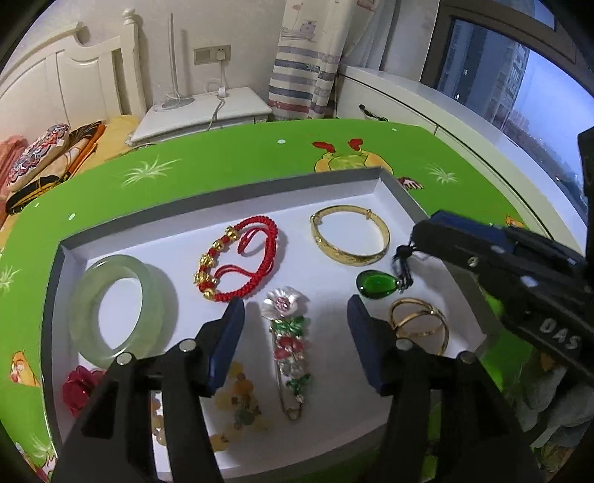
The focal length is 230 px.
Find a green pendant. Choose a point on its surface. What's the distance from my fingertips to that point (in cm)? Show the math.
Where the fingertips would meet: pixel (295, 304), depth ~ 13.1 cm
Green pendant: pixel (375, 284), depth ~ 14.1 cm
Ahead = object depth - fingertip depth = 14.1 - 13.1 = 1.0 cm
Right of the fingertips ~ 5.2 cm
Down from the fingertips ~ -0.9 cm
Distance = sqrt(ahead**2 + right**2 + down**2) = sqrt(1.0**2 + 5.2**2 + (-0.9)**2) = 5.4 cm
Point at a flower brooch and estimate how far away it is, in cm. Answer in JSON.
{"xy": [290, 338], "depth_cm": 11.4}
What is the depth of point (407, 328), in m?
0.13
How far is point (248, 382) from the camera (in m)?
0.09
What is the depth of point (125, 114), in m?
0.71
